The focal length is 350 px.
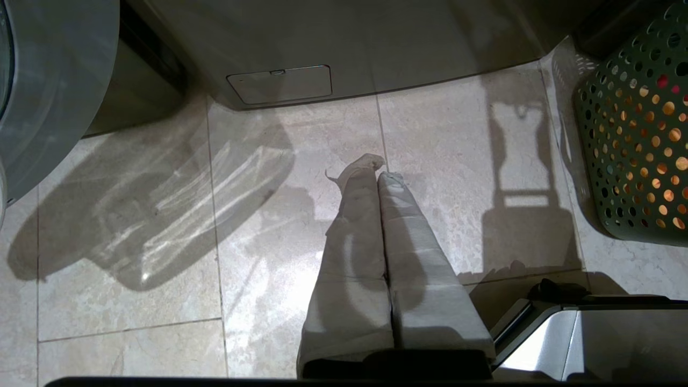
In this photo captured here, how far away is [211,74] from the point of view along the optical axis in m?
0.498

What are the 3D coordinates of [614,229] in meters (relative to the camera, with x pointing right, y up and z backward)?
(0.447, -0.055, -0.575)

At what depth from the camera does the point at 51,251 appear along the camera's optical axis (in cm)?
59.8

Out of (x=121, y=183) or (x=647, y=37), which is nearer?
(x=647, y=37)

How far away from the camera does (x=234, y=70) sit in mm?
496

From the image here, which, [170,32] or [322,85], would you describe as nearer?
[170,32]

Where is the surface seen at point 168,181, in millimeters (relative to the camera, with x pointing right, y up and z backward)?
(-311, 26, -623)

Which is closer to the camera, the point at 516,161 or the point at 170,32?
the point at 170,32

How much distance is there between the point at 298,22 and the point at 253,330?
0.469 meters

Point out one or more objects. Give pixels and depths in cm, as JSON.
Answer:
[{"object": "basket", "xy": [634, 145], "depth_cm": 50.6}]

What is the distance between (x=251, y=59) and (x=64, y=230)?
1.493ft

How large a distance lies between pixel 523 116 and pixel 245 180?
524 mm

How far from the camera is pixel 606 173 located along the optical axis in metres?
0.570

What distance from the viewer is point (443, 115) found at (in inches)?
25.61

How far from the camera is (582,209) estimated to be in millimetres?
621

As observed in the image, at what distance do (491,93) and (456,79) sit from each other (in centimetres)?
7.0

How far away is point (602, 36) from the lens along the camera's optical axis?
0.606 meters

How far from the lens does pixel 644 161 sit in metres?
0.492
